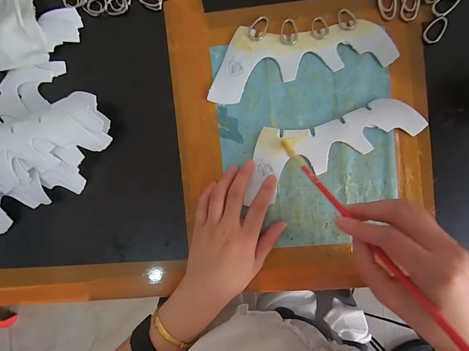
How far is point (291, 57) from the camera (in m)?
0.29
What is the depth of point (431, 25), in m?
0.29
